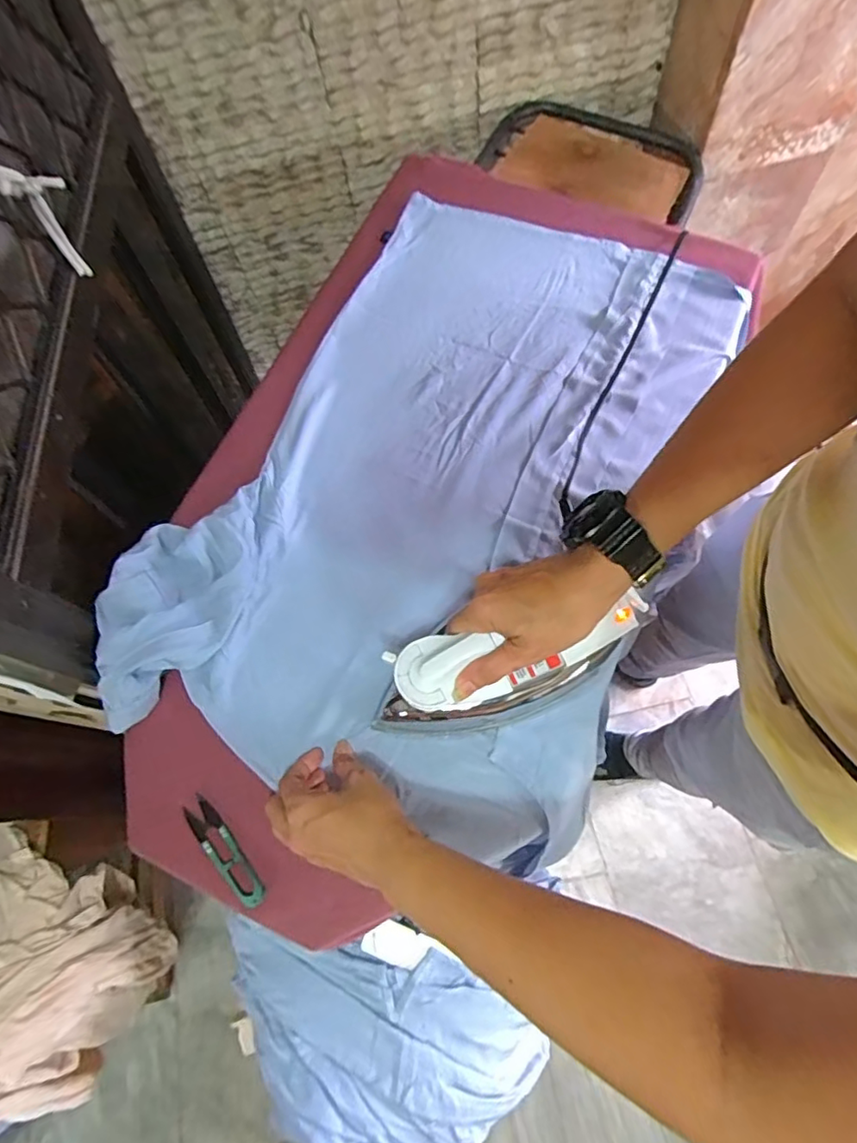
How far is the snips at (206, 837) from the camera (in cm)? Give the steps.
Edges: (196, 799), (261, 904)
Actual size ≈ 10.5 cm
Apparent size = √((261 − 196)² + (904 − 799)²) = 123 px
Focal length ≈ 570 px
Depth = focal length × actual size / apparent size = 570 × 10.5 / 123 = 48.7 cm
